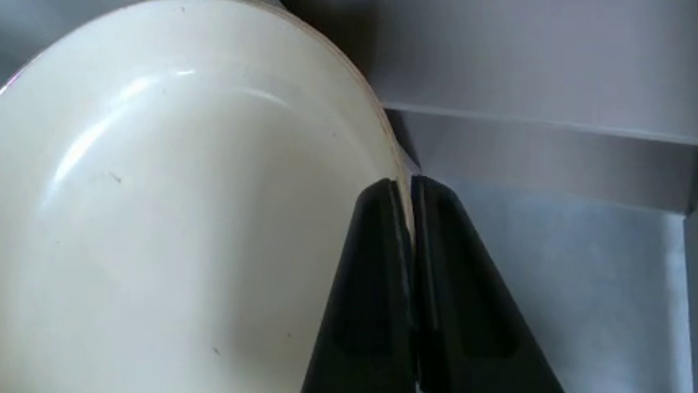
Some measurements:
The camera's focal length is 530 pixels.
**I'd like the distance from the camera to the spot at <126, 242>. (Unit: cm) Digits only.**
17.8

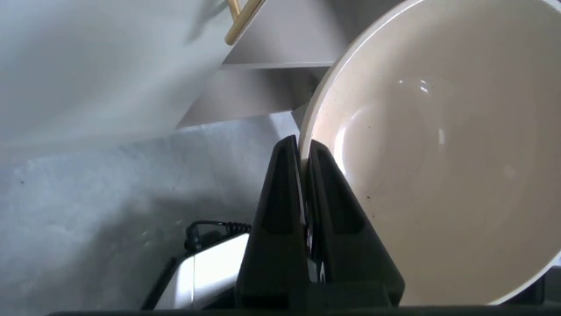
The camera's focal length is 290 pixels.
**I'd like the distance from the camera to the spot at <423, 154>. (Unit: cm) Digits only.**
16.2

